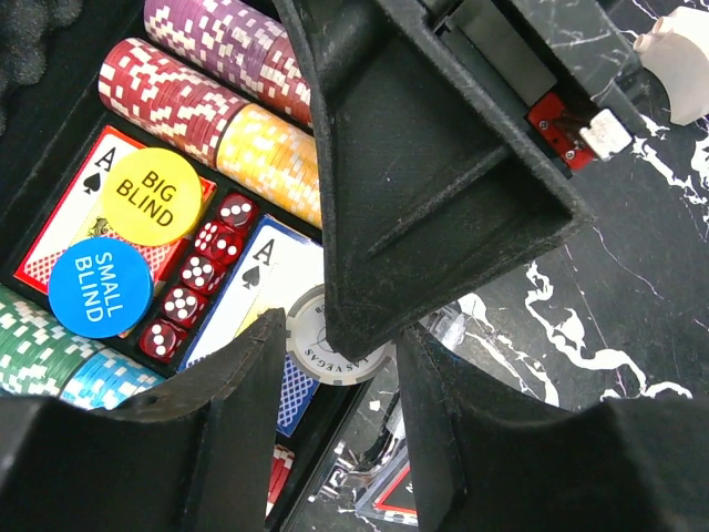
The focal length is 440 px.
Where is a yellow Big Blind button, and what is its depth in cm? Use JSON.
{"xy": [151, 198], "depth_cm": 21.7}
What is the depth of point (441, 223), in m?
0.11
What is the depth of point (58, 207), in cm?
22.1
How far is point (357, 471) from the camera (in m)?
0.23
